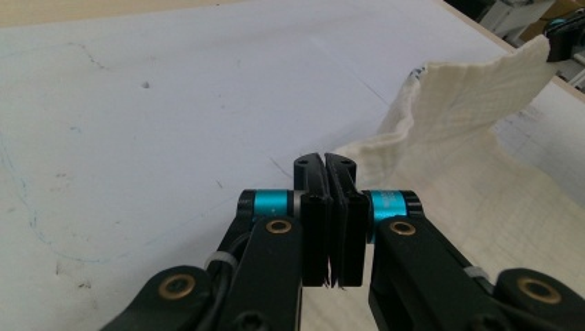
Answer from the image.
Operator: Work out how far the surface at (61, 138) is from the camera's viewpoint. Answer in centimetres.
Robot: About 18.0 cm.
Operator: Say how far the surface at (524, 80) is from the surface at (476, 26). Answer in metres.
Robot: They're about 0.354 m apart.
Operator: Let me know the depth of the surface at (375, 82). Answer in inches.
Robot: 12.3 in or so.
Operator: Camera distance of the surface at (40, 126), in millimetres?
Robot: Approximately 181 mm.
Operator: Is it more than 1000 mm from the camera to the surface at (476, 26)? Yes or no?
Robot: No
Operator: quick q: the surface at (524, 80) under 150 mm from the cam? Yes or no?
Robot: No
